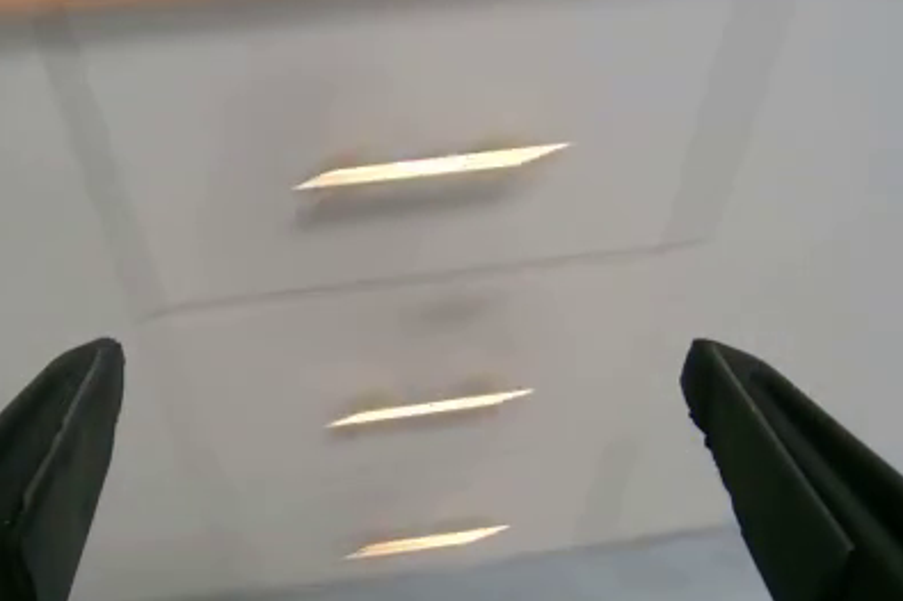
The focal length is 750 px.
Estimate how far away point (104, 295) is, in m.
0.518
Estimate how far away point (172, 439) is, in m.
0.637
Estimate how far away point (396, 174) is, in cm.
48.4
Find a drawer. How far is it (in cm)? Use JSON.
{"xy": [252, 94], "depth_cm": 43.1}
